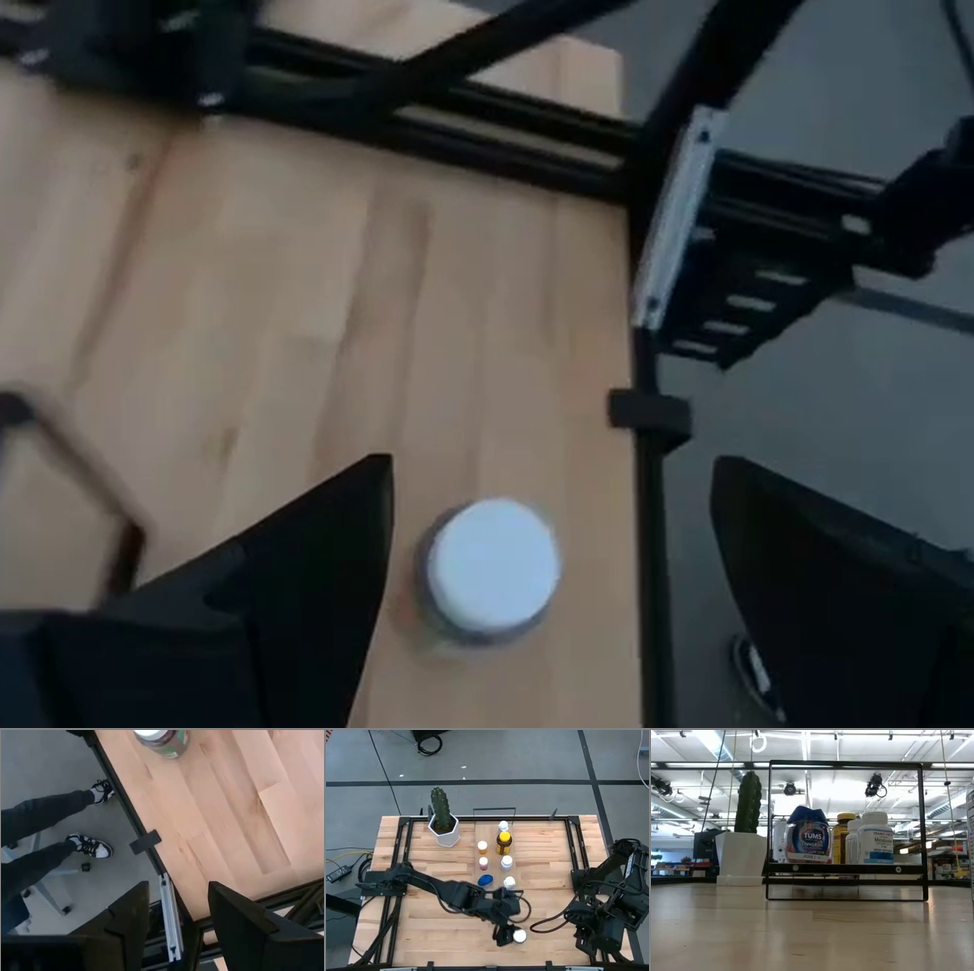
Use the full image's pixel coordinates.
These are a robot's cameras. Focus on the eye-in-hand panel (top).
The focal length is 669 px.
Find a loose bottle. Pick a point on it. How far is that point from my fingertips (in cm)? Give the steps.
Where the fingertips would meet: at (564, 493), depth ≈ 11.0 cm
Loose bottle: at (491, 568), depth ≈ 26.4 cm
Ahead = object depth - fingertip depth = 26.4 - 11.0 = 15.4 cm
Right of the fingertips ≈ -1.5 cm
Down from the fingertips ≈ 5.7 cm
Total distance = √(ahead² + right² + down²) = √(15.4² + (-1.5)² + 5.7²) = 16.5 cm
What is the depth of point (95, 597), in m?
0.283
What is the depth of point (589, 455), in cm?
42.8
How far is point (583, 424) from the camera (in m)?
0.436
